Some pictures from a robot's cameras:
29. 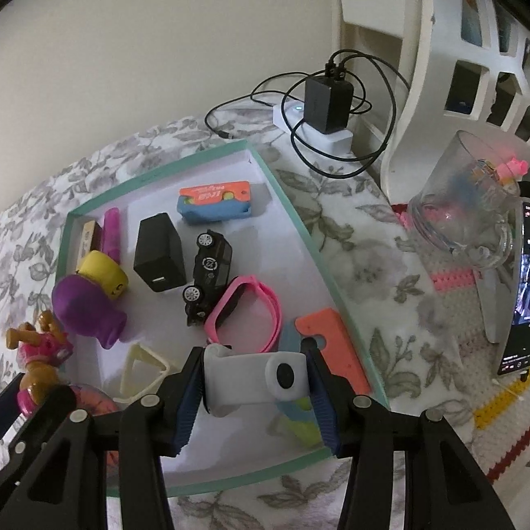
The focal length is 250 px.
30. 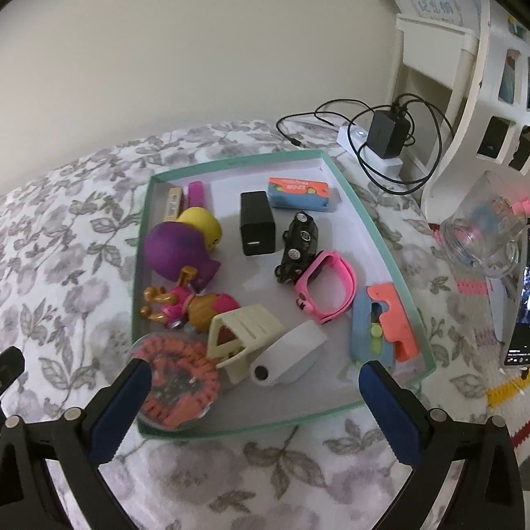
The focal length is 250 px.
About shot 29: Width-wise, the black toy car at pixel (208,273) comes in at 26 mm.
